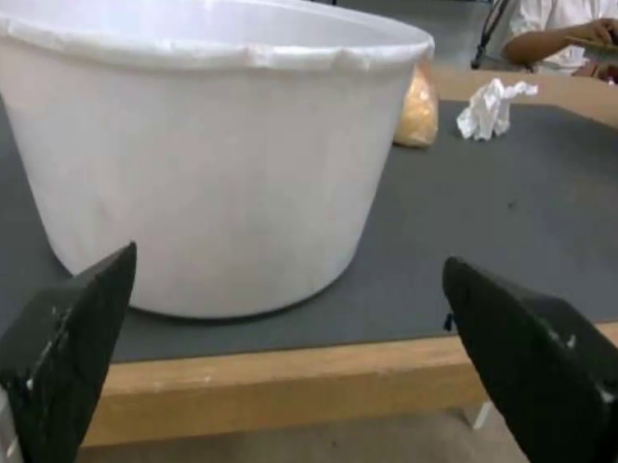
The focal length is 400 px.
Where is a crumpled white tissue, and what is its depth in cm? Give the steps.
Location: (492, 107)
Opposite edges: (475, 92), (509, 118)
Span in pixels = √((509 - 475)² + (118 - 92)²) = 43 px
Physical span ≈ 4.7 cm
Depth = focal length × physical span / span in pixels = 400 × 4.7 / 43 = 43.7 cm
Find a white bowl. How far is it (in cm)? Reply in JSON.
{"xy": [201, 144], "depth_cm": 15.1}
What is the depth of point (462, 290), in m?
0.12
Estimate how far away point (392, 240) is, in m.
0.27
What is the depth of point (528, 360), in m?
0.09
